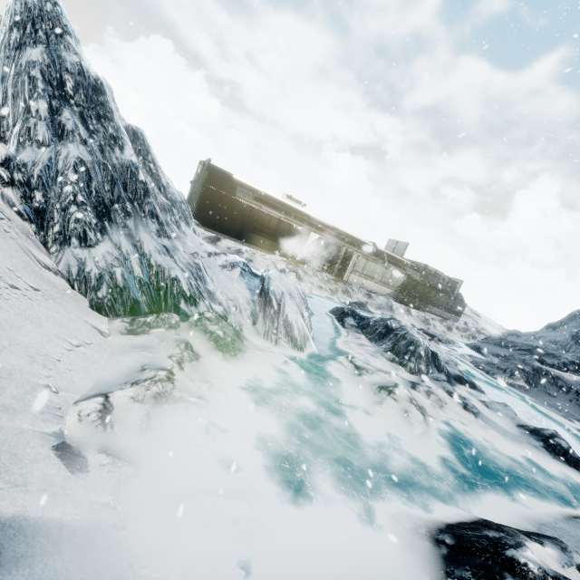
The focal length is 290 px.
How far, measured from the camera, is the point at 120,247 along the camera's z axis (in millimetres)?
5348

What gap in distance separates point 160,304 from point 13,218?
2502 mm

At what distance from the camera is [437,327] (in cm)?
2523

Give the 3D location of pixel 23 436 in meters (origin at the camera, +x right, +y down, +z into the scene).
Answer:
(-2.12, 1.16, 2.30)

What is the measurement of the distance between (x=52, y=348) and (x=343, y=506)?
3.80 meters

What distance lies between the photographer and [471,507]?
4133 millimetres

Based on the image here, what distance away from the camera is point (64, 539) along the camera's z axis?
6.24ft

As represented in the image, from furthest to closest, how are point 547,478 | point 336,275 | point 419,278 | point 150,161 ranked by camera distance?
point 419,278 > point 336,275 > point 150,161 > point 547,478

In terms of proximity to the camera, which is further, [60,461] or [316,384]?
[316,384]

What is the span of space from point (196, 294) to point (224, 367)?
161 cm

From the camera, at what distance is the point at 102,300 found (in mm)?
4684

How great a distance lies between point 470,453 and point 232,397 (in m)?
5.16

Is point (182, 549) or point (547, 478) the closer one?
point (182, 549)

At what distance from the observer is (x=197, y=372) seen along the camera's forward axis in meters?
4.30

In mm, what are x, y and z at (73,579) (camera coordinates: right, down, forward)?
(-1298, 1739, 1742)

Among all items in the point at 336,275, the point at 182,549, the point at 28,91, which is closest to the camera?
the point at 182,549

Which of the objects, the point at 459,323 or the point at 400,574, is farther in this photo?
the point at 459,323

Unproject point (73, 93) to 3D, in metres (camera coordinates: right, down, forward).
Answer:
(-4.42, -4.01, 5.93)

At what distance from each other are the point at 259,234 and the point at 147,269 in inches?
675

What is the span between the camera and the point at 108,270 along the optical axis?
16.2 feet

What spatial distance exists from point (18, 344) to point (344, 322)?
1050 cm

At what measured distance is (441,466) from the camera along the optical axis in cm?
482

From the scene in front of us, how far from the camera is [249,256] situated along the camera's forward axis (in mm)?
16406
